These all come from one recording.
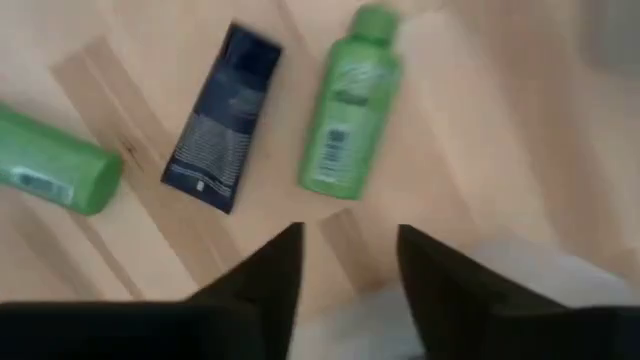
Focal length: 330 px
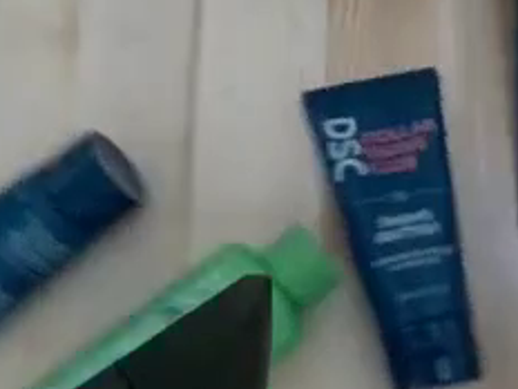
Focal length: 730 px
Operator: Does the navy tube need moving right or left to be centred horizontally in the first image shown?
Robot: Right
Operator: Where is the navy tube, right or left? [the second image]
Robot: Right
